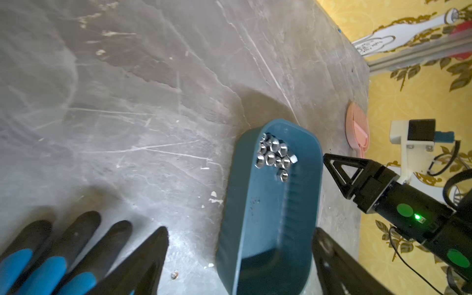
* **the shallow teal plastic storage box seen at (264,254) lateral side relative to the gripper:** right
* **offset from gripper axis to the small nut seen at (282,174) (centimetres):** 9 right; 11 down
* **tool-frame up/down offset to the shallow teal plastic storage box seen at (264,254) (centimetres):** 21 down
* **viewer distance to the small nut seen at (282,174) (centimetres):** 32
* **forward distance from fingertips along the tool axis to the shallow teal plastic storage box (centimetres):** 12
